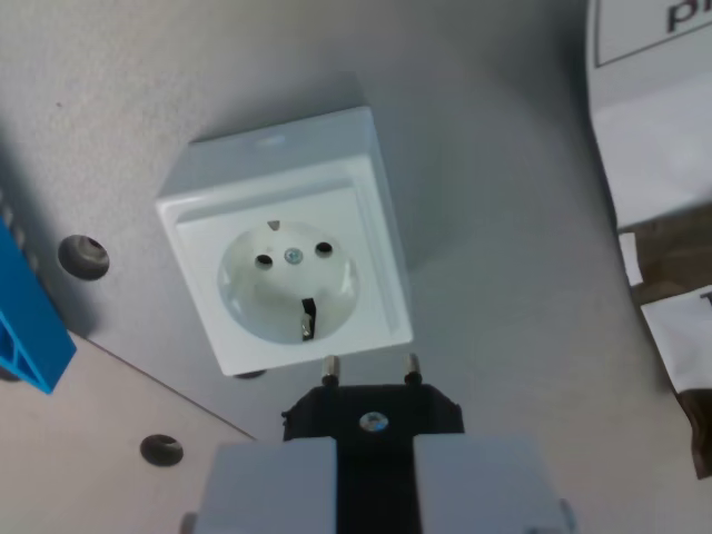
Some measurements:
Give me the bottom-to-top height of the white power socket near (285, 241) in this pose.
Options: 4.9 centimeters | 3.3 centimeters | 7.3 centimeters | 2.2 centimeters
4.9 centimeters
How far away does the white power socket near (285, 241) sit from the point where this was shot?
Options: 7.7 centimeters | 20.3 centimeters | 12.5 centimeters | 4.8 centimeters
20.3 centimeters
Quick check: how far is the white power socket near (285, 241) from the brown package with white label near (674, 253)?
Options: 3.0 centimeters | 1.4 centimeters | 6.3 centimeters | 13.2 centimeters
13.2 centimeters
